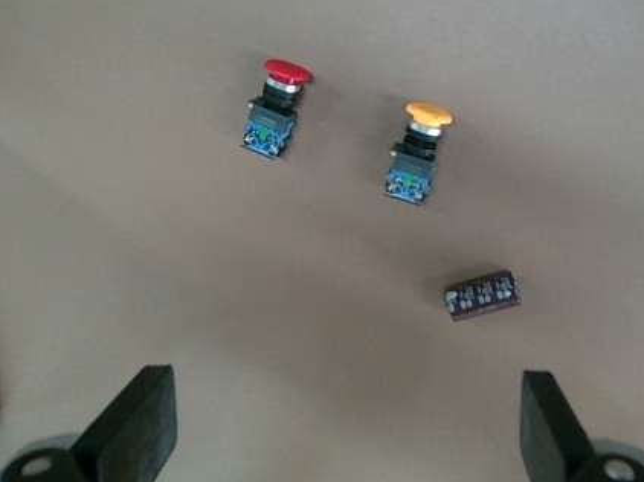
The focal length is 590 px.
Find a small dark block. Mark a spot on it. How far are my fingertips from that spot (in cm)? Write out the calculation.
Where the fingertips would meet: pixel (354, 385), depth ≈ 16.4 cm
Small dark block: pixel (489, 293), depth ≈ 51.1 cm
Ahead = object depth − fingertip depth = 51.1 − 16.4 = 34.7 cm
Right of the fingertips ≈ 9.4 cm
Down from the fingertips ≈ 4.7 cm
Distance = √(ahead² + right² + down²) = √(34.7² + 9.4² + 4.7²) = 36.3 cm
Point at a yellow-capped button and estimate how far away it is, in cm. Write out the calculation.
Location: (428, 115)
Opposite edges: (407, 110), (453, 121)
Size in the image = √((453 − 407)² + (121 − 110)²) = 47 px
Physical size ≈ 3.8 cm
Depth = focal length × physical size / size in the image = 590 × 3.8 / 47 = 47.7 cm
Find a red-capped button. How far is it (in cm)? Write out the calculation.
Location: (286, 72)
Opposite edges: (264, 65), (308, 80)
Size in the image = √((308 − 264)² + (80 − 65)²) = 46 px
Physical size ≈ 3.8 cm
Depth = focal length × physical size / size in the image = 590 × 3.8 / 46 = 48.7 cm
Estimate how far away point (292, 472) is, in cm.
60.3
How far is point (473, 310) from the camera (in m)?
0.51
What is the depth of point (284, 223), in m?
0.54
